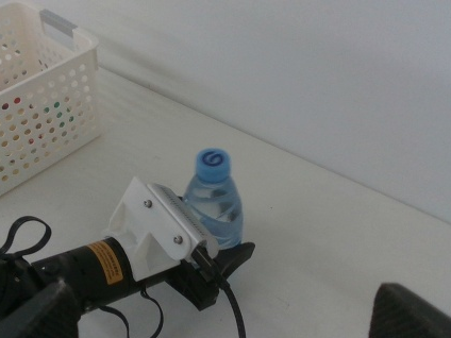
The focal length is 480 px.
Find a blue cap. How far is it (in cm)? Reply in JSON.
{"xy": [213, 159], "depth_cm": 42.1}
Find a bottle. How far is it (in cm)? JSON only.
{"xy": [211, 196], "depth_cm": 42.4}
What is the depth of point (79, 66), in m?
0.59
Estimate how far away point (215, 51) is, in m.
0.65
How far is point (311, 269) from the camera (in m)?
0.54
